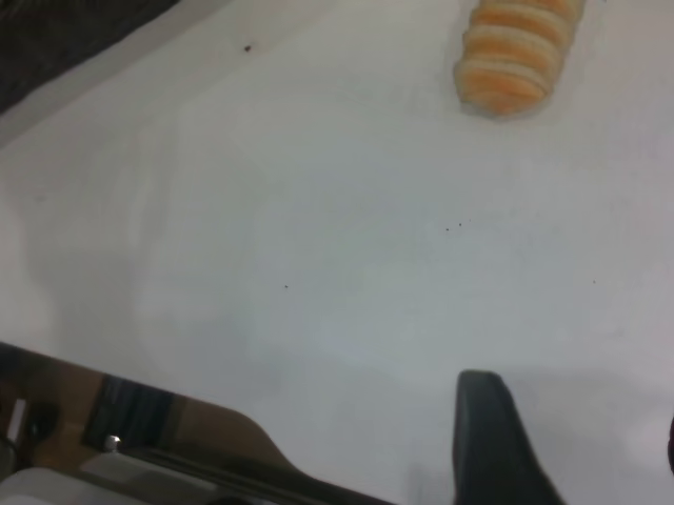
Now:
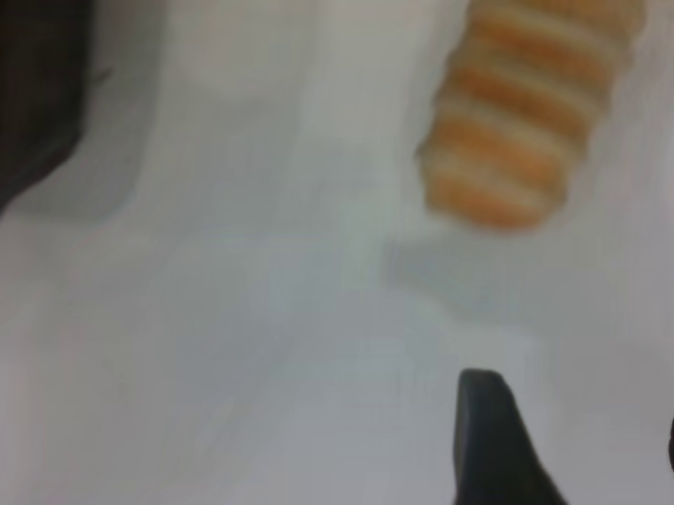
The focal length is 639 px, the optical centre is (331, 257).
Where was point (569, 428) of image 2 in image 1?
[577, 262]
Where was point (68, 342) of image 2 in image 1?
[205, 222]
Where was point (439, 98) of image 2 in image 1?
[471, 25]
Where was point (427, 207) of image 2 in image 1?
[464, 115]
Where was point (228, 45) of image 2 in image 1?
[333, 26]
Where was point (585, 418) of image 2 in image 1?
[588, 254]
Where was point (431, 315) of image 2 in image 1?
[470, 186]
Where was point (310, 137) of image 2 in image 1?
[385, 76]
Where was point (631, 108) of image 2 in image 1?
[593, 47]
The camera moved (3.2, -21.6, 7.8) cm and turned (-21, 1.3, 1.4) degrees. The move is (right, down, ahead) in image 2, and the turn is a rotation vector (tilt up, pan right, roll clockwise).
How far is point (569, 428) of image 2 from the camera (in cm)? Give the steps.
In image 1: (577, 262)
Lens distortion: small
Without the rotation = (577, 262) rotated by (21, -1.3, -1.4) degrees = (574, 12)
Parallax in y = 12 − 428 = -416 px
Pixels from centre = 12 − 257 = -245 px
Depth = (focal length × move down − pixels from centre × move ahead) ÷ parallax = (639 × (-21.6) − (-245) × 7.8) ÷ (-416) = (-13802.4 − (-1911)) ÷ (-416) = -11891.4 ÷ (-416) = 28.6 cm
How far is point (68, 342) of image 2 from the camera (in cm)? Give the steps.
In image 1: (205, 222)
Lens distortion: small
Without the rotation = (205, 222) rotated by (21, -1.3, -1.4) degrees = (173, -26)
Parallax in y = -26 − 342 = -368 px
Pixels from centre = -26 − 257 = -283 px
Depth = (focal length × move down − pixels from centre × move ahead) ÷ parallax = (639 × (-21.6) − (-283) × 7.8) ÷ (-368) = (-13802.4 − (-2207.4)) ÷ (-368) = -11595 ÷ (-368) = 31.5 cm
